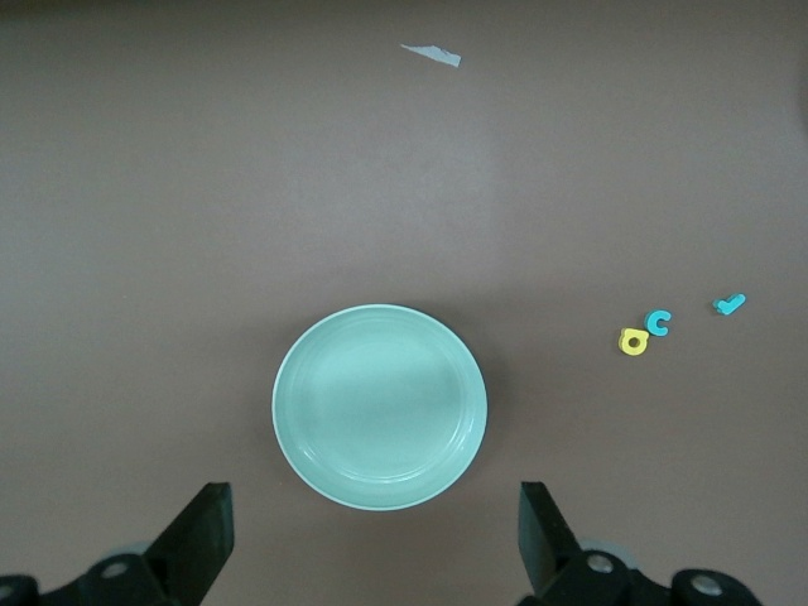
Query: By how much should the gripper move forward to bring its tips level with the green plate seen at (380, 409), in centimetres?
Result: Approx. 30 centimetres.
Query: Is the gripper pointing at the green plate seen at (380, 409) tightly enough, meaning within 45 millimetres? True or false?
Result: False
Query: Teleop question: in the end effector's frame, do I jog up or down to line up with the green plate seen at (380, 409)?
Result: Down.
